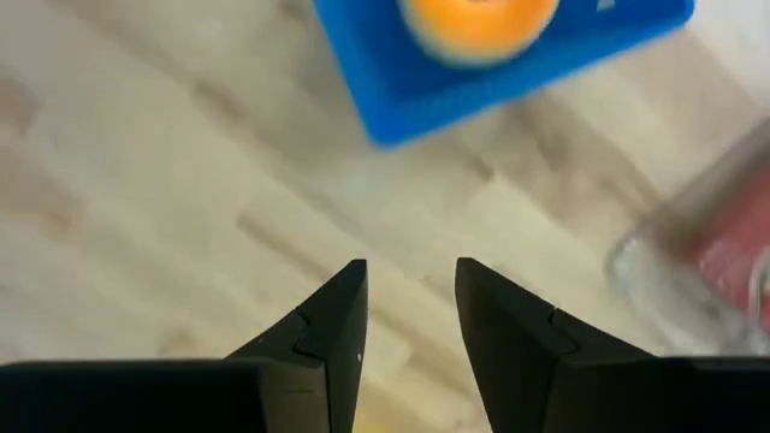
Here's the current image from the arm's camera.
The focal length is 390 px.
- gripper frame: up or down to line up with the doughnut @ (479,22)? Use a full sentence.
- To aim directly at the doughnut @ (479,22), the end effector must shift, in its own frame, up.
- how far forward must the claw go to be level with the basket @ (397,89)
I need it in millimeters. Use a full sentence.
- The forward offset of the basket @ (397,89) from the gripper's fingertips along the tool axis is 146 mm.
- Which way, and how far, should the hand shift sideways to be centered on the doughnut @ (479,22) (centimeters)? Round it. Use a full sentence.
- Taken left-right from the claw, the doughnut @ (479,22) is located 4 cm to the right.
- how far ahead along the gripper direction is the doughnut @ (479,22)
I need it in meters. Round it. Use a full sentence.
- In the pointing direction, the distance still to close between the jaws and the doughnut @ (479,22) is 0.12 m.
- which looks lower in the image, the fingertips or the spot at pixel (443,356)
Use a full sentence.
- In the image, the spot at pixel (443,356) appears lower than the fingertips.
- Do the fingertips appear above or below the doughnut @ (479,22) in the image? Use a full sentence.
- In the image, the fingertips are below the doughnut @ (479,22).
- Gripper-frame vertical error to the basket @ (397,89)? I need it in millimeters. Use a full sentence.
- For the arm to point straight at the basket @ (397,89), its up/down shift in the tool frame is 44 mm up.
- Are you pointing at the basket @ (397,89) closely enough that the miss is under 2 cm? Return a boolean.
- false
